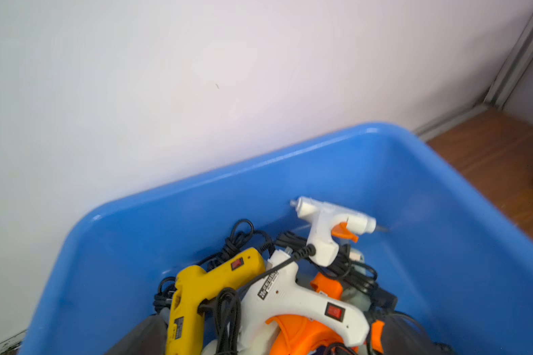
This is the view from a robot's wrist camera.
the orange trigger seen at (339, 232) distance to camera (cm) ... 23.3
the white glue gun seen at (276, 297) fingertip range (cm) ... 11.4
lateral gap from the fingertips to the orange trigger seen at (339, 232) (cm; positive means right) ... 7.2
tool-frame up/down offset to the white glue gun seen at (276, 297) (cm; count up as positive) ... -8.2
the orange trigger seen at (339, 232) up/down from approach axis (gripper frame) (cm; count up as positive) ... -5.3
